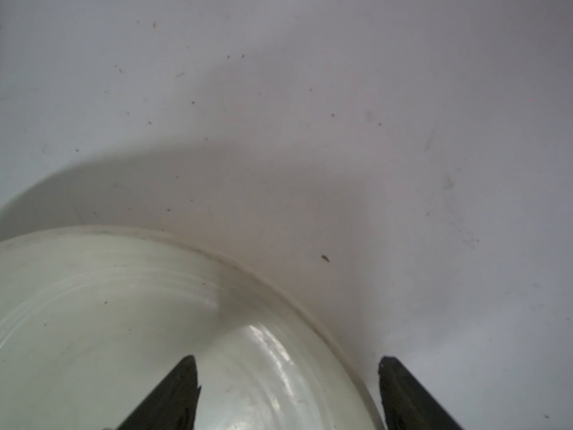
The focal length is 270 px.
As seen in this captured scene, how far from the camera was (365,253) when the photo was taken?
10.9 cm

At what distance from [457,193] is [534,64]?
0.055 meters

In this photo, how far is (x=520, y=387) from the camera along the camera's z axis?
111mm

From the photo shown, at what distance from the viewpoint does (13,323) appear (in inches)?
3.97

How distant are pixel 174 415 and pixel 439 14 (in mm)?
159

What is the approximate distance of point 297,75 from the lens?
0.345 ft

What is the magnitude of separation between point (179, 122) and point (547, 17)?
0.149 metres

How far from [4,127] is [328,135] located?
129mm

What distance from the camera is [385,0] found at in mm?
104

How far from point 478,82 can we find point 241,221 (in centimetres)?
10.8

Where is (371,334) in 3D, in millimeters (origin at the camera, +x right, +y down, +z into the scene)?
(36, 47, 112)

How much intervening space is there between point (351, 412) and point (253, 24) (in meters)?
0.149

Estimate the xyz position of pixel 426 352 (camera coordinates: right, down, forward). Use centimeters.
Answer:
(5.9, 5.4, 11.2)

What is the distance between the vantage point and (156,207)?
0.353ft

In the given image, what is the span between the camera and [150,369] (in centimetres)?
10.9

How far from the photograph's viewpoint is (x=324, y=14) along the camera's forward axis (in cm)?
10.4

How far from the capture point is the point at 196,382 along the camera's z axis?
94mm

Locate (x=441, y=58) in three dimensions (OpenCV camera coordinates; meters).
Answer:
(0.061, -0.057, 0.105)
